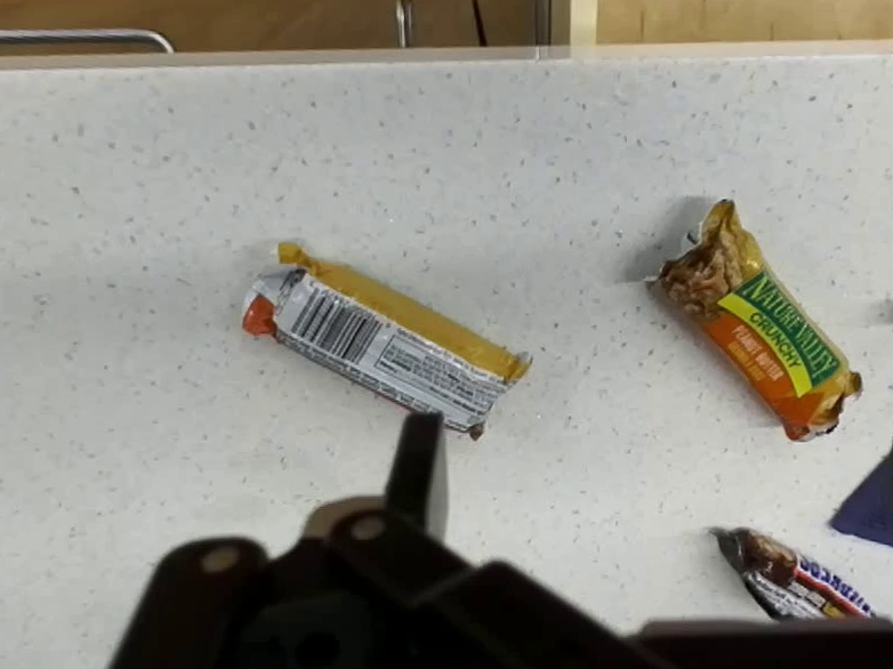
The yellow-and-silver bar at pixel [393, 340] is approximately 0.043 metres in width.
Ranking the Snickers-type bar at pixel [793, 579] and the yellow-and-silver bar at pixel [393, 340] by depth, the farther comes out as the Snickers-type bar.
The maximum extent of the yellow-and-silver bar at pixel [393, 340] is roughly 0.117 metres.
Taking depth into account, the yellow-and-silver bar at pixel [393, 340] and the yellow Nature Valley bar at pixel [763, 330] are 0.160 metres apart.
